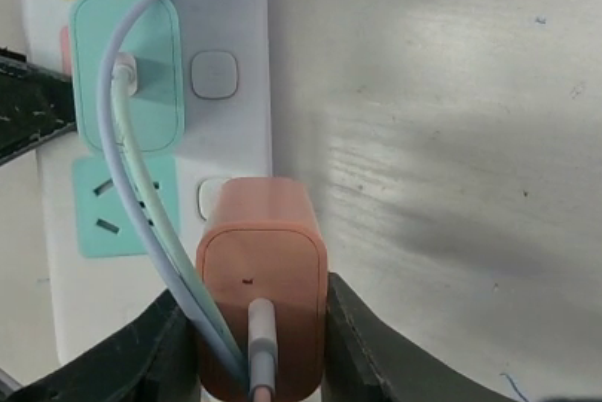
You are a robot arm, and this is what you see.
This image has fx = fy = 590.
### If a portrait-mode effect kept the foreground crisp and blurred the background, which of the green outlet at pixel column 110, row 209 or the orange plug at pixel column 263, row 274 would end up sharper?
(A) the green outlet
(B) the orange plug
(B) the orange plug

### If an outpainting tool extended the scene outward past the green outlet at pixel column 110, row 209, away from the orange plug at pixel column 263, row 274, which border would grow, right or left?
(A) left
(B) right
(A) left

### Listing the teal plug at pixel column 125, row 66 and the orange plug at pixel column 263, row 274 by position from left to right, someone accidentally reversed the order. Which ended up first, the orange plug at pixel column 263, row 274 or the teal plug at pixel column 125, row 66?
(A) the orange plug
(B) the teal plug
(A) the orange plug

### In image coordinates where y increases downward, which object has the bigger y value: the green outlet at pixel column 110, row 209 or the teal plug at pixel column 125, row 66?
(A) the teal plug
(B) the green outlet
(B) the green outlet

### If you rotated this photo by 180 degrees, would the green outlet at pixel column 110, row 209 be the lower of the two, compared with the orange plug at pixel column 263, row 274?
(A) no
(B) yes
(B) yes

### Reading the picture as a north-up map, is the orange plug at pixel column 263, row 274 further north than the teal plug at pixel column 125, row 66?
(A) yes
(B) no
(B) no

